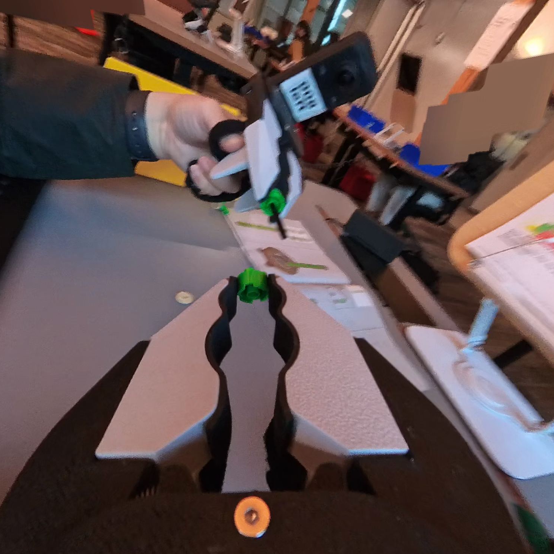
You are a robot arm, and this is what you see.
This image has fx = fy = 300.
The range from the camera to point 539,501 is 13.1 inches.
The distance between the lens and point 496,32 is 116.8 inches.
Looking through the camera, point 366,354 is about 3.5 inches away.
